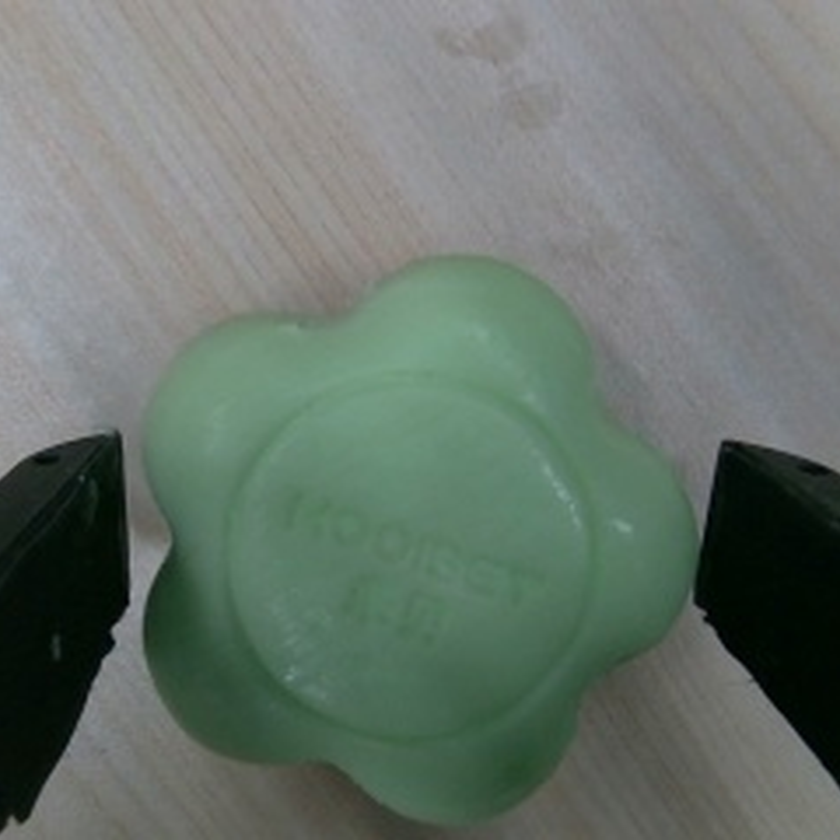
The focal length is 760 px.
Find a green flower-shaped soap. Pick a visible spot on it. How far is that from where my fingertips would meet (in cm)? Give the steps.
Where the fingertips would meet: at (398, 463), depth ~ 11.2 cm
Green flower-shaped soap: at (404, 533), depth ~ 8.0 cm
Ahead = object depth - fingertip depth = 8.0 - 11.2 = -3.2 cm
Right of the fingertips ~ -0.2 cm
Down from the fingertips ~ 0.5 cm
Total distance = sqrt(ahead**2 + right**2 + down**2) = sqrt((-3.2)**2 + (-0.2)**2 + 0.5**2) = 3.2 cm
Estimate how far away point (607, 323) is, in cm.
11.2
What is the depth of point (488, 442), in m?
0.079
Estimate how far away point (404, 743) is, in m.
0.083
